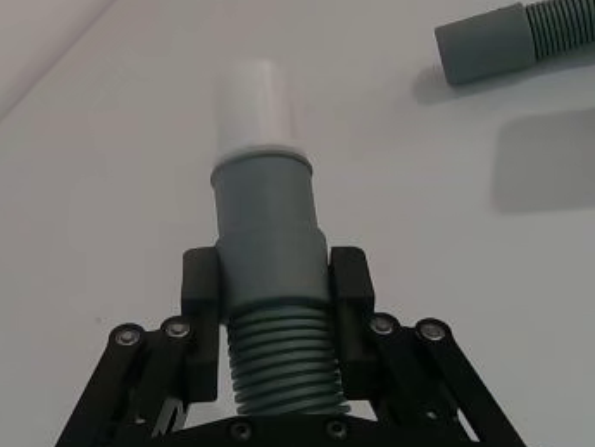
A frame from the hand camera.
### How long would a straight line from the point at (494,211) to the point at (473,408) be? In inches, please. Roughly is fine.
Best guess: 5 inches.

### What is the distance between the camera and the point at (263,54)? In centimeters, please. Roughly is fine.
Roughly 33 centimeters from the viewpoint.

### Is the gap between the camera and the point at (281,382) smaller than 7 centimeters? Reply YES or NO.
NO.

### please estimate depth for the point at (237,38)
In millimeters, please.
Maybe 350 millimeters.

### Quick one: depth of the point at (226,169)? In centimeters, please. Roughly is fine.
It's roughly 17 centimeters from the lens.

